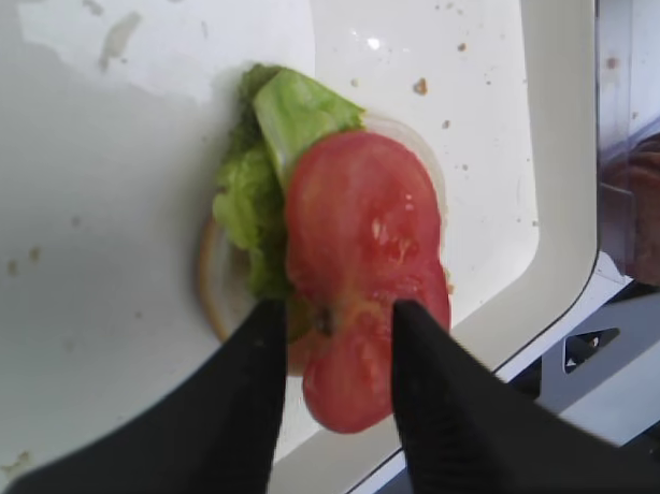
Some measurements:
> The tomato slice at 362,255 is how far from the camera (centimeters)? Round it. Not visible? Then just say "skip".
13
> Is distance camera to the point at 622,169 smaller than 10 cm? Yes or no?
No.
